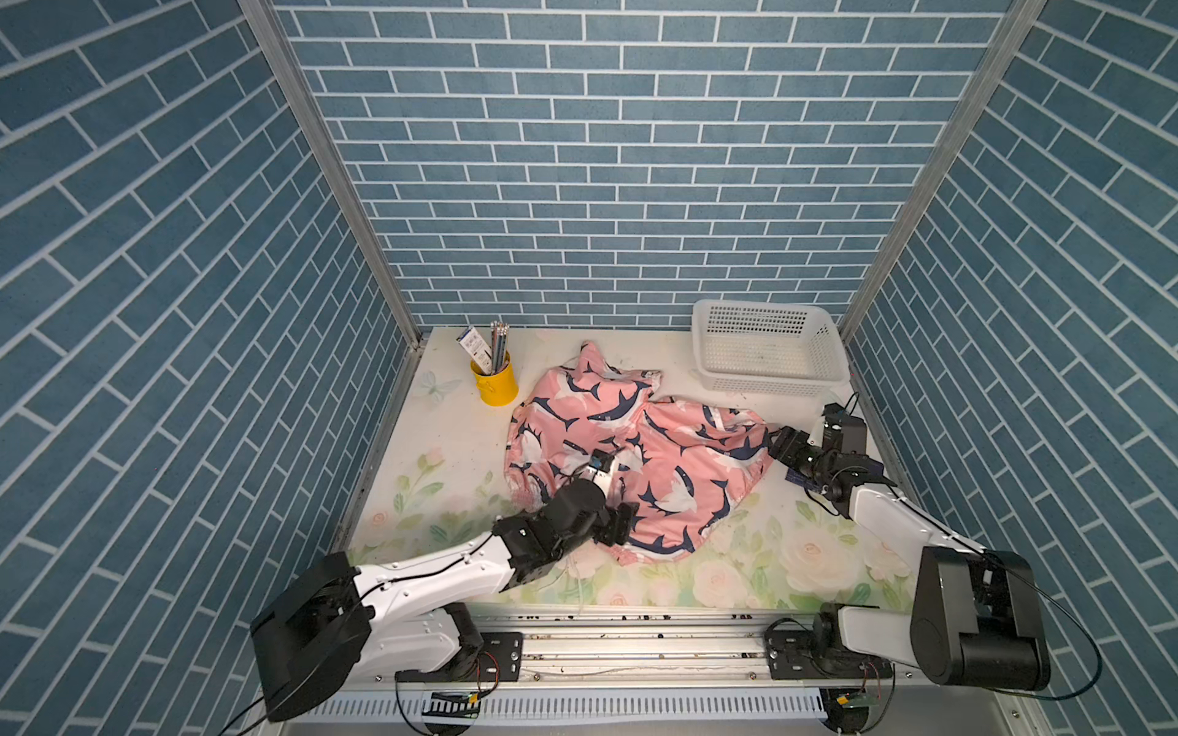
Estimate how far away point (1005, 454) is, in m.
0.765
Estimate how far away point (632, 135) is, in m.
0.860
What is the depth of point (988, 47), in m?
0.762
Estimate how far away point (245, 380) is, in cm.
69.8
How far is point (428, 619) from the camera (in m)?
0.613
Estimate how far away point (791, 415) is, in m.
1.062
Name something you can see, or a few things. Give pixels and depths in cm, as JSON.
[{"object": "pens in cup", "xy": [499, 331], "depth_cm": 99.8}, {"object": "white plastic basket", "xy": [751, 348], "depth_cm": 121.4}]
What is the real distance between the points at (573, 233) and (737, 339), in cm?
51.9
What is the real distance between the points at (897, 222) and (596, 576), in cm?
98.6
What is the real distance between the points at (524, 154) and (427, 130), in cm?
18.4
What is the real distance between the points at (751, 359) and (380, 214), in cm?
94.7
